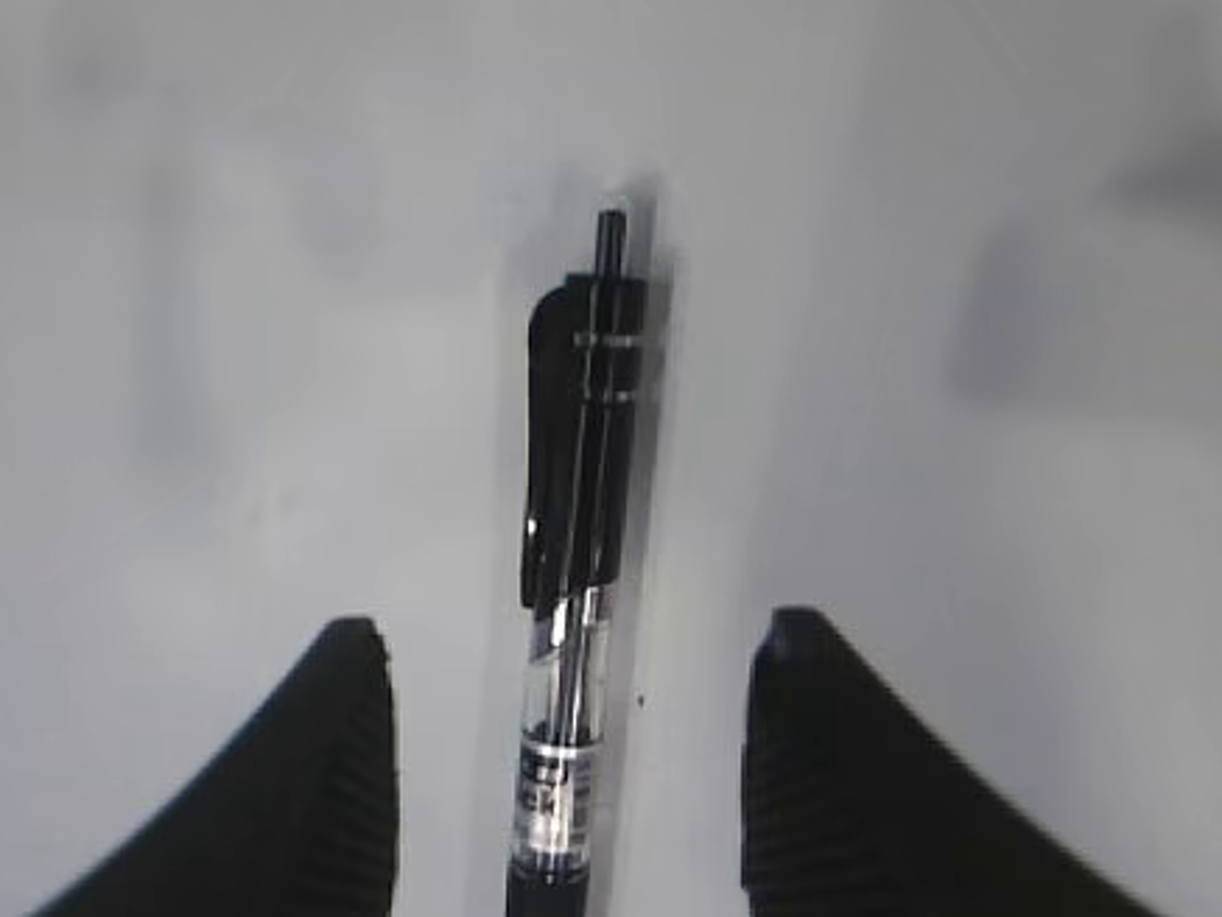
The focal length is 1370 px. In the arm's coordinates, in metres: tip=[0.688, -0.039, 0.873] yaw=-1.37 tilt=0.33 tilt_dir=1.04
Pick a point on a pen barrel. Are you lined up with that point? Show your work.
Pen barrel: pixel (546, 910)
Spot straight below the gripper: (683, 436)
Error right in the image: about -0.016 m
Error up in the image: about -0.067 m
Image right, in the arm's axes = (cos(yaw), sin(yaw)) = (cos(-1.37), sin(-1.37)) = (0.199, -0.980)
Image up, in the arm's axes = (-sin(yaw), cos(yaw)) = (0.980, 0.199)
Move = error right * image right + error up * image up = -0.016 * (0.199, -0.980) + (-0.067) * (0.980, 0.199) = (-0.069, 0.002) m
Goal = tip + move = (0.688, -0.039) + (-0.069, 0.002) = (0.619, -0.037) m
Distance to move = sqrt((-0.069)^2 + 0.002^2) = 0.069 m
Lined up (within 0.02 m)? 0.069 >= 0.02, so no
